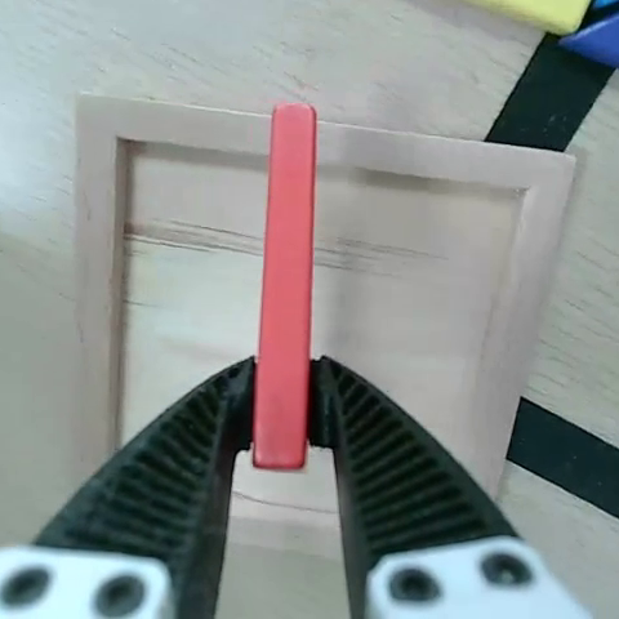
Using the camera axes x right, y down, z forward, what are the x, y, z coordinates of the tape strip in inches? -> (2.3, -2.2, 5.6)
